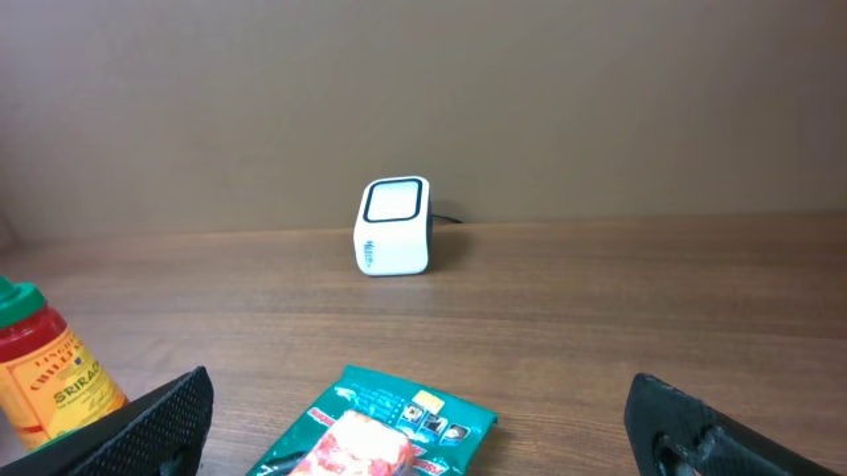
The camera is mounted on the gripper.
- Is the green pouch near (445,425)'s center x pixel coordinate greater than the bottle near (60,392)'s?
- yes
- If someone said the green pouch near (445,425) is to the right of the bottle near (60,392) in this photo, would they be wrong?
- no
